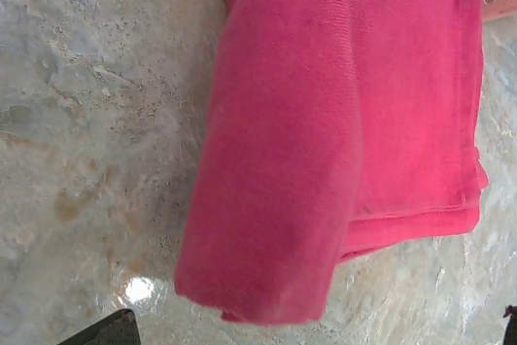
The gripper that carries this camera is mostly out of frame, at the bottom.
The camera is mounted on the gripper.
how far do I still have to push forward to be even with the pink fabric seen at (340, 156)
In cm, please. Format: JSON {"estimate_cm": 6.4}
